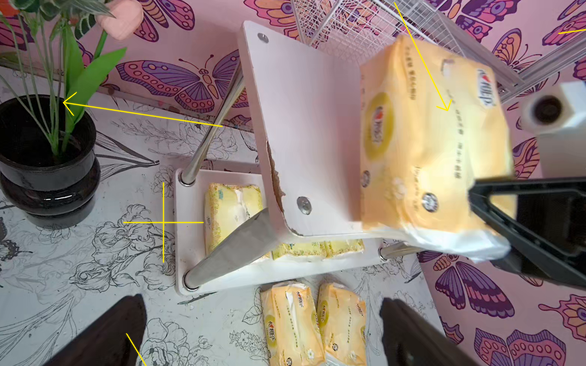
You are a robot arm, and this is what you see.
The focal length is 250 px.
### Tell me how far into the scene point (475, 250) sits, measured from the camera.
7.6 inches

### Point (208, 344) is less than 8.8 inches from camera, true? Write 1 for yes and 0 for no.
0

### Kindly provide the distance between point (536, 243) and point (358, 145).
5.2 inches

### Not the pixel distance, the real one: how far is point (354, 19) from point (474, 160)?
15.6 inches

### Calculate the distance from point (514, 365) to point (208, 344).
28.4 inches

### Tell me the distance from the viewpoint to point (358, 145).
9.4 inches

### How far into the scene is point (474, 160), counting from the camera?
7.7 inches

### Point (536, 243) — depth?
7.3 inches

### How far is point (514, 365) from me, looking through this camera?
26.6 inches

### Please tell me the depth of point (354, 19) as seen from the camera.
18.9 inches

